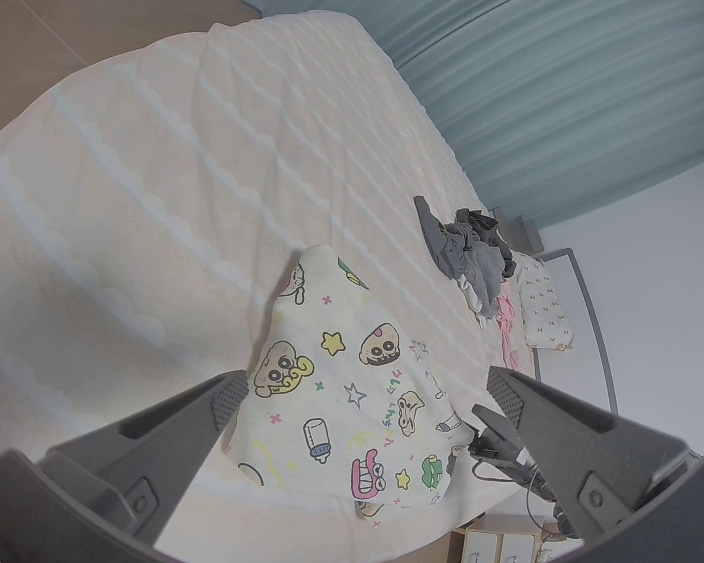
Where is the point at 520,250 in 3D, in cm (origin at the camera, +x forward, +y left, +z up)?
(173.8, -130.4, 20.9)

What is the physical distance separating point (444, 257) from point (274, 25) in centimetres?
61.4

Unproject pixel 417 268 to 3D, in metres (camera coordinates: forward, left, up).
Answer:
(0.482, -0.125, 0.024)

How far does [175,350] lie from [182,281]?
5.2 centimetres

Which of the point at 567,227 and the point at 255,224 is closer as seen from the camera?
the point at 255,224

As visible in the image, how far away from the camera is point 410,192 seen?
0.562m

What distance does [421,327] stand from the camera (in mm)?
436

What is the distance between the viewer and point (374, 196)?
0.431 m

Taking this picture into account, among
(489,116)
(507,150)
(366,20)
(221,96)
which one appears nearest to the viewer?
(221,96)

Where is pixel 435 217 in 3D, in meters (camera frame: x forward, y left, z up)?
(0.610, -0.209, 0.159)

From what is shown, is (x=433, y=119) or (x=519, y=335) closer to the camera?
(x=519, y=335)

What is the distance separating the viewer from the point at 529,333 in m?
1.246

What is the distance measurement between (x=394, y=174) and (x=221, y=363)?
0.489 m

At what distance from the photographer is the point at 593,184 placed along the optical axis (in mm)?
1341

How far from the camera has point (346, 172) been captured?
1.265 ft

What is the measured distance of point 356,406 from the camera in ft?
0.724

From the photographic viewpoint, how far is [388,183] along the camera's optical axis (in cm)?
49.1

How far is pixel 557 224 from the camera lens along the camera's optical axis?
1705 mm

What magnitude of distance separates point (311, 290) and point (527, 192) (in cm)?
200.8

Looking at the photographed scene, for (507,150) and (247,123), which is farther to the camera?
(507,150)

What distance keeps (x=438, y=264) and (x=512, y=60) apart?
1308 mm

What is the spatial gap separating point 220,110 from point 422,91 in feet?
4.485

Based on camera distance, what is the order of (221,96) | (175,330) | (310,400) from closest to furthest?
1. (175,330)
2. (310,400)
3. (221,96)
